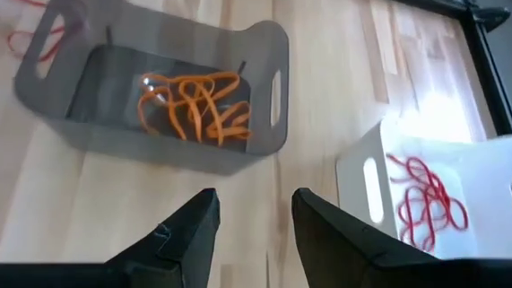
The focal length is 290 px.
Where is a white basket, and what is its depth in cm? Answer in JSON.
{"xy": [477, 168], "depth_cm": 34.5}
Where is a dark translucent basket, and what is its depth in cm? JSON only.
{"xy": [126, 41], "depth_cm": 30.6}
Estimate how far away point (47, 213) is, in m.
0.24
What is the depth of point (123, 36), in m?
0.30
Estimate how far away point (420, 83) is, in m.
0.42
